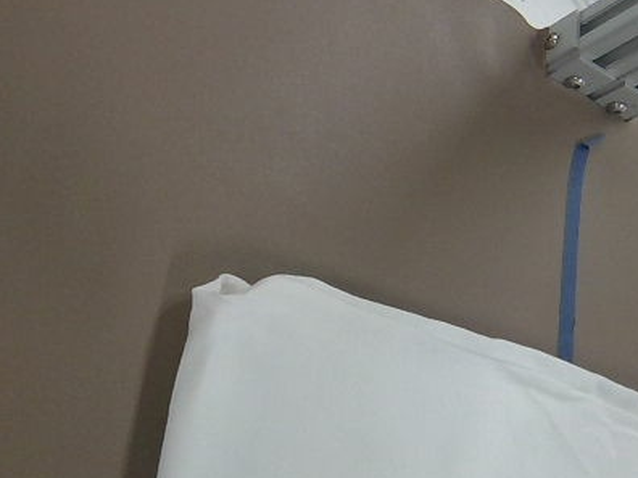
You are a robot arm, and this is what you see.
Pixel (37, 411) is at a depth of 23.9 cm.
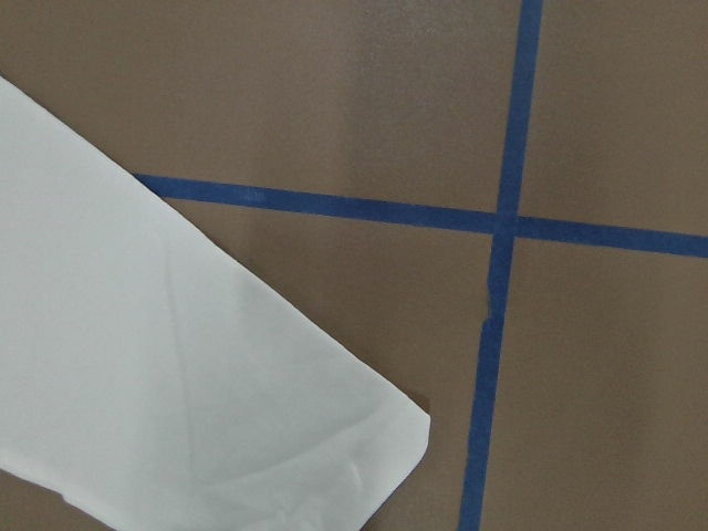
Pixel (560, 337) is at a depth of 24.0 cm.
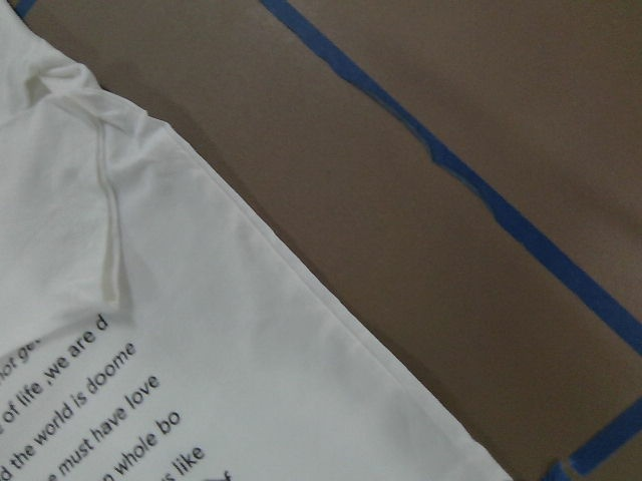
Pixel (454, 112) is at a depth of 22.1 cm.
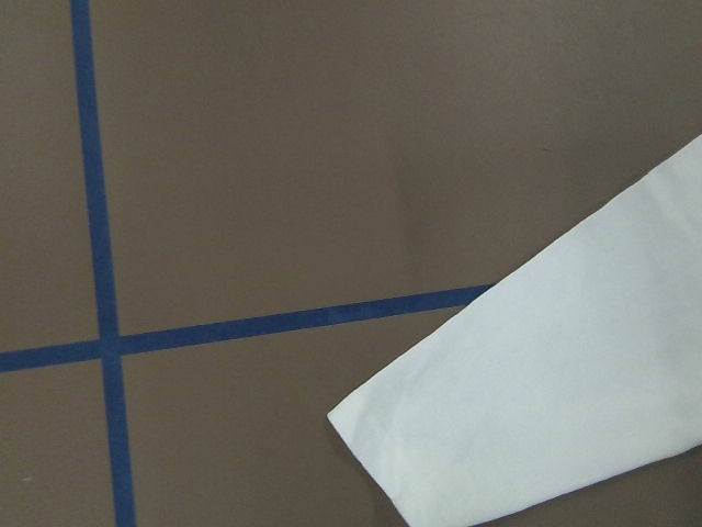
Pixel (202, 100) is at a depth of 28.5 cm.
